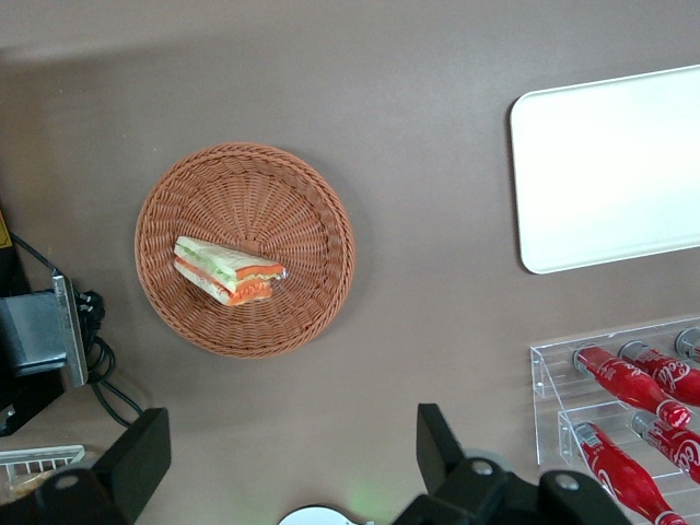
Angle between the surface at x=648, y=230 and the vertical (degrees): 90
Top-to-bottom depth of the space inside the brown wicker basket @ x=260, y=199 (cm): 5.0
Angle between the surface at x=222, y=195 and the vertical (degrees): 81
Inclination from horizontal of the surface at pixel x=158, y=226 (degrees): 54
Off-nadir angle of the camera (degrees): 11
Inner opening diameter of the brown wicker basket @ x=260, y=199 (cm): 27.5
